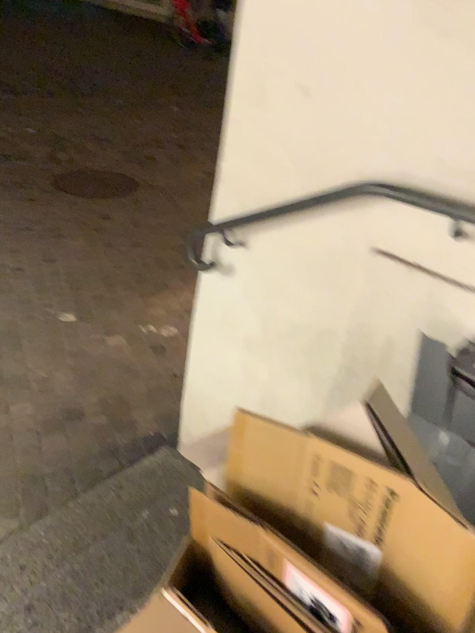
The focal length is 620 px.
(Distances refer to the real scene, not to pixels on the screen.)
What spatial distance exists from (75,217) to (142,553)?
3.50 metres

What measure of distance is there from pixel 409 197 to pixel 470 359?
394 mm

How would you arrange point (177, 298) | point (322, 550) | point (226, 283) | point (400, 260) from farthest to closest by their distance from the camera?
point (177, 298), point (226, 283), point (400, 260), point (322, 550)

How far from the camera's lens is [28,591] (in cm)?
169

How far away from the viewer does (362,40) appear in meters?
1.42

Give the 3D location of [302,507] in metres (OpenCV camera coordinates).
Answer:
(0.10, 0.30, 0.97)

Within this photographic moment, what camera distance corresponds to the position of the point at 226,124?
5.79 ft

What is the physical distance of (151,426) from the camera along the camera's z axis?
104 inches

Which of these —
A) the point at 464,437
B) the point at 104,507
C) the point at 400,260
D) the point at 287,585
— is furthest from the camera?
the point at 104,507

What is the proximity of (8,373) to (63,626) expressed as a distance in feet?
5.21

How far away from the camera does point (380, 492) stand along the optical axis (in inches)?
34.8

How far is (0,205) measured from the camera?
15.9 feet

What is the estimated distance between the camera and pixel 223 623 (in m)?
1.02

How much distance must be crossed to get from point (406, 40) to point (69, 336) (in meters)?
2.35

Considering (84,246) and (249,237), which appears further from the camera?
(84,246)

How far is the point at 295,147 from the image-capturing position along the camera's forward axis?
5.44 ft

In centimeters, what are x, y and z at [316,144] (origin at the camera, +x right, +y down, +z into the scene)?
(20, -44, 161)

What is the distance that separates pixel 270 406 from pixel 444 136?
3.14 ft

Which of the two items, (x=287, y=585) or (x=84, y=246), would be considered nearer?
(x=287, y=585)

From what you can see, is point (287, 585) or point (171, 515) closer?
point (287, 585)

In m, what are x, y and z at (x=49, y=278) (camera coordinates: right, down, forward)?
(-1.16, -0.24, 3.79)

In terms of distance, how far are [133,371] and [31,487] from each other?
0.87 meters

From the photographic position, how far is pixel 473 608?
31.2 inches
